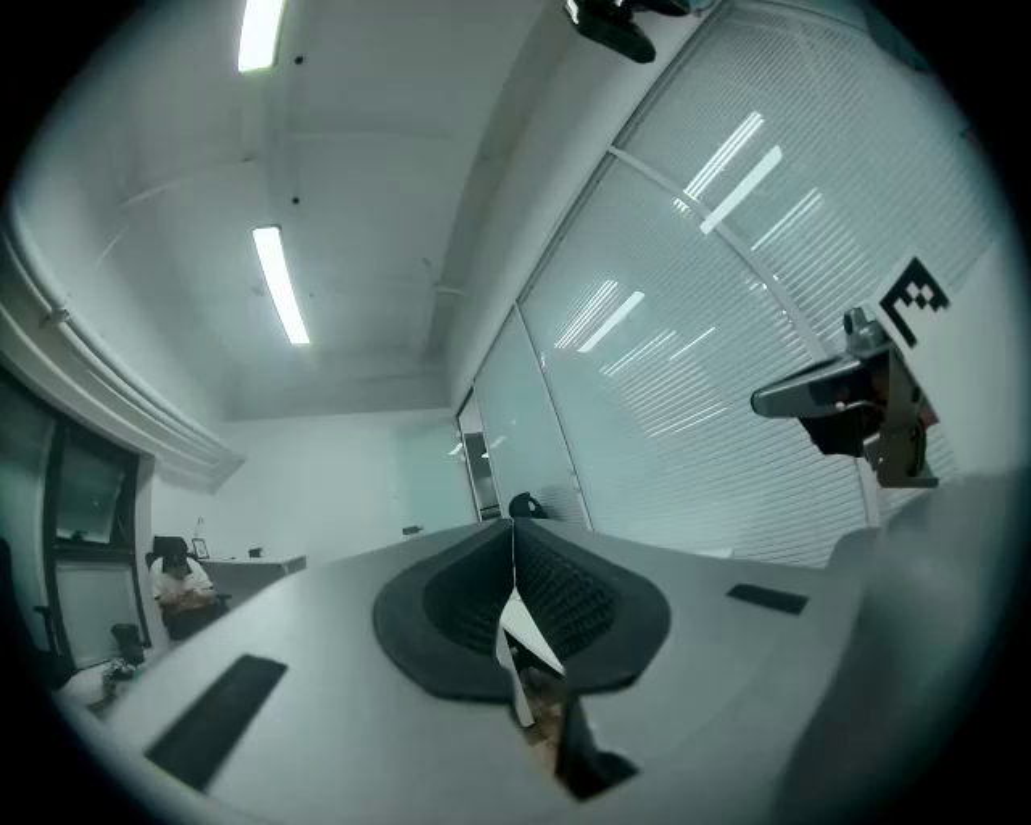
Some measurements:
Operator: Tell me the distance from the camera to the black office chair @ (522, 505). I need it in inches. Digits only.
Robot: 58.1
